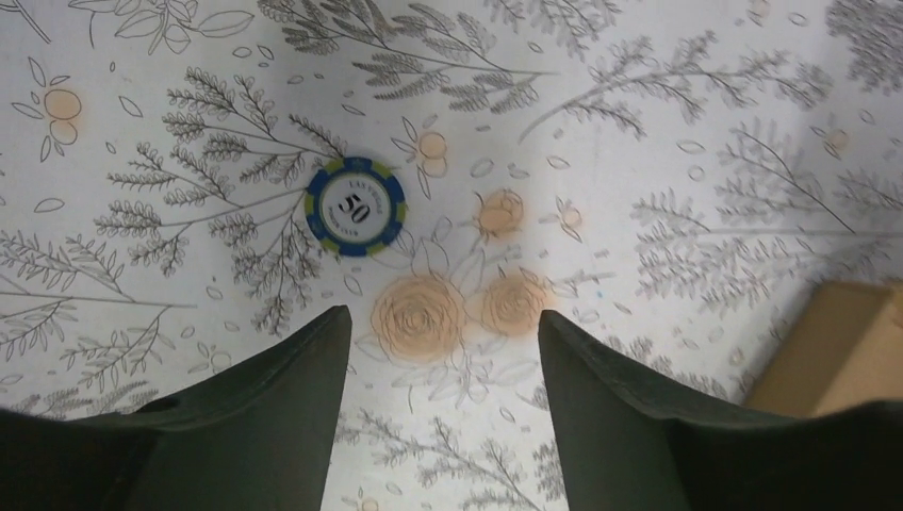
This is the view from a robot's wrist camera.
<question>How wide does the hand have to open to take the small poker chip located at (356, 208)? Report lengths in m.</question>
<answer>I'd estimate 0.040 m.</answer>
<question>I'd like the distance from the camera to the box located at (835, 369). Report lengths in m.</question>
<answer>Depth: 0.183 m.</answer>
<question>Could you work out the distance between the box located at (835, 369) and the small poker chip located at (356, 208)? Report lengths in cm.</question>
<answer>I get 20.3 cm.</answer>
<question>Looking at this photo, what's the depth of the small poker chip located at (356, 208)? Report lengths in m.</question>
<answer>I'd say 0.181 m.</answer>
